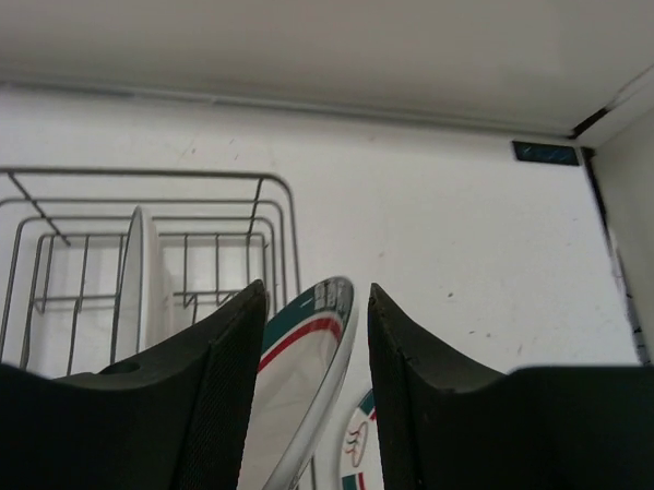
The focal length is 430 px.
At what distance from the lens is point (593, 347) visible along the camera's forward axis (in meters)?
0.51

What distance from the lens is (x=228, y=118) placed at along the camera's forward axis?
51.4 centimetres

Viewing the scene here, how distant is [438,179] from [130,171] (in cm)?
35.9

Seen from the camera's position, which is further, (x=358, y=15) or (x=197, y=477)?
(x=358, y=15)

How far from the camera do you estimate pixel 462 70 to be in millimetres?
509

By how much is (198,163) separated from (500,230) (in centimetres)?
37.8

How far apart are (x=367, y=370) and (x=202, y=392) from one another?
0.136 feet

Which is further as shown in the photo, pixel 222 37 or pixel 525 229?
pixel 525 229

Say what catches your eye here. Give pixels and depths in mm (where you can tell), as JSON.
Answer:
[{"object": "white plate", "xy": [300, 377]}, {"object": "rack", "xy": [281, 213], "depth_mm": 478}]

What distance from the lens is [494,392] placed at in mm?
33

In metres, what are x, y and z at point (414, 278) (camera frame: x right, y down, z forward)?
(0.101, 0.039, 0.492)

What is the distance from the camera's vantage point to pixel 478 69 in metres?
0.51

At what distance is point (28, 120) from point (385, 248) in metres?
0.42

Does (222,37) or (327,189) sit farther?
(327,189)

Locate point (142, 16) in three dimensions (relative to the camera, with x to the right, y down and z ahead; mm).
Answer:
(-181, -224, 419)

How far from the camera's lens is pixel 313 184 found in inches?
19.95

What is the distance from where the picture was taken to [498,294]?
0.51 meters

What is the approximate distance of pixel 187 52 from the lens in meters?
0.46
